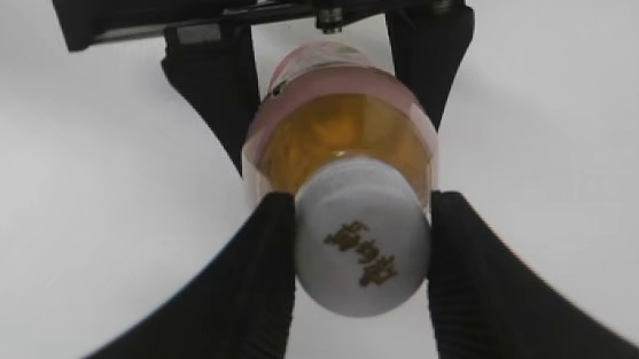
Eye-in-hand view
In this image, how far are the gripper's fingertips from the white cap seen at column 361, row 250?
0.3 cm.
